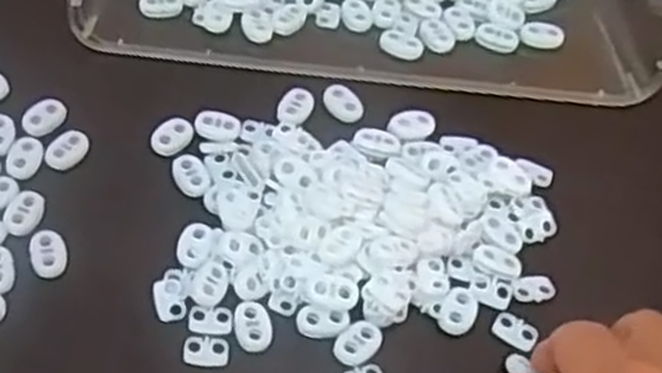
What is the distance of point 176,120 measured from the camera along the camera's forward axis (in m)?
0.416

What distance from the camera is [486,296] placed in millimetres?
392

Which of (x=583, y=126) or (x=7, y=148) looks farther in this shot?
(x=583, y=126)

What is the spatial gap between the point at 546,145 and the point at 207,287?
192mm

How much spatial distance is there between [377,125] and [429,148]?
2.8 cm

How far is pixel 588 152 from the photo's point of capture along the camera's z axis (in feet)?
1.498

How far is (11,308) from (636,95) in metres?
0.329

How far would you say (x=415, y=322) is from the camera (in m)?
0.378

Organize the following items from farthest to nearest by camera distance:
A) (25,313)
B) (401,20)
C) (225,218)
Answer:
(401,20)
(225,218)
(25,313)

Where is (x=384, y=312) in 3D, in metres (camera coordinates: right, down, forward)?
(0.022, 0.053, 0.370)

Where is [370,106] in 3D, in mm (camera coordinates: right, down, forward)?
(19, -39, 447)

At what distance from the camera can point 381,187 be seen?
1.308 feet

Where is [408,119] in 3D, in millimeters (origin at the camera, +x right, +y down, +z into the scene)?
(37, -32, 438)

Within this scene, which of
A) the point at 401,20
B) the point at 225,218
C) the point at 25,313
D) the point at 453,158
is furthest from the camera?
the point at 401,20

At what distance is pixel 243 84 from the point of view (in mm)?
439

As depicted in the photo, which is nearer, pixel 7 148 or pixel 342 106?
pixel 7 148

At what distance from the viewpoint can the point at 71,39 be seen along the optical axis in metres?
0.432

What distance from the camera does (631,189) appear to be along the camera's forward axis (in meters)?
0.449

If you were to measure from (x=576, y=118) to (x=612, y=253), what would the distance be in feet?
0.263

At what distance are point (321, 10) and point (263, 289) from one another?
0.577 ft

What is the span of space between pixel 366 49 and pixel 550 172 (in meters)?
0.112

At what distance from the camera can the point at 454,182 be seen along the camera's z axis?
0.417 metres
